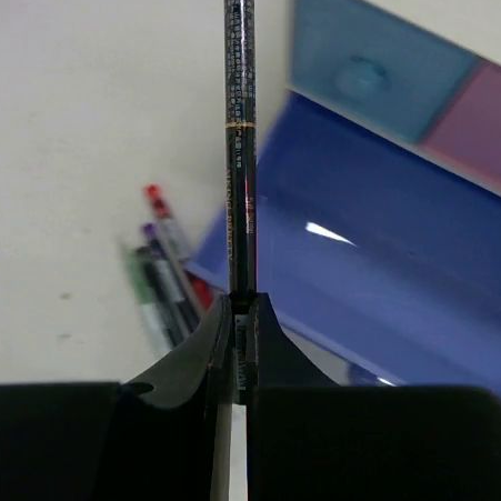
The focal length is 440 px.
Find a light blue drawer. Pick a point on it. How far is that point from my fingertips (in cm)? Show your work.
Where the fingertips would meet: pixel (245, 304), depth ≈ 14.9 cm
Light blue drawer: pixel (386, 72), depth ≈ 18.7 cm
Ahead = object depth - fingertip depth = 18.7 - 14.9 = 3.8 cm
Right of the fingertips ≈ 5.9 cm
Down from the fingertips ≈ -9.4 cm
Total distance = √(ahead² + right² + down²) = √(3.8² + 5.9² + (-9.4)²) = 11.7 cm
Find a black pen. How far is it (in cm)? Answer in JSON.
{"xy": [173, 319], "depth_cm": 28.6}
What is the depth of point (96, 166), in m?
0.315
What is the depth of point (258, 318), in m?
0.117
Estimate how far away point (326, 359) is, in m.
0.283
